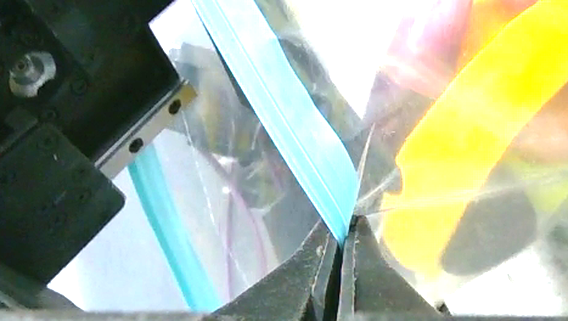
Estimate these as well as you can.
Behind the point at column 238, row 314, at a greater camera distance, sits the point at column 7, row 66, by 7.9 cm.
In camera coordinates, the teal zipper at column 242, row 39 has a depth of 13.4 cm.
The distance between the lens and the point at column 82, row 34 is 15.8 cm.
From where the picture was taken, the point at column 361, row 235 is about 12.0 cm away.
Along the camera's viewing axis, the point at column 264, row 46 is 14.0 cm out.
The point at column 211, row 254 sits 58.1 cm from the camera.
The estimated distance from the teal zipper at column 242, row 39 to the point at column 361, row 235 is 5.7 cm.
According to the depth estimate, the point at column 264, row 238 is 53.0 cm from the camera.
